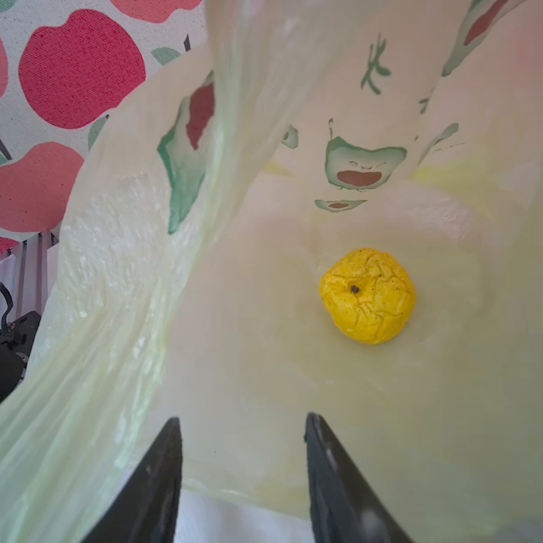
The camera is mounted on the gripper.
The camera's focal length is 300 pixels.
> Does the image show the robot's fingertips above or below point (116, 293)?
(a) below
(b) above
a
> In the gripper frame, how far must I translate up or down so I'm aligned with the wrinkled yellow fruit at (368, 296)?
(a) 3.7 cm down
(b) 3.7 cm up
a
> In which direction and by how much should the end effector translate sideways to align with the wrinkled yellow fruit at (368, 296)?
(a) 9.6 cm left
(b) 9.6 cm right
b
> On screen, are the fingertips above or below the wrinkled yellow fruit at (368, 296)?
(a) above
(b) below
b
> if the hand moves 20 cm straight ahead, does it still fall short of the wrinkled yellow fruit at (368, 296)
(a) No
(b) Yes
a
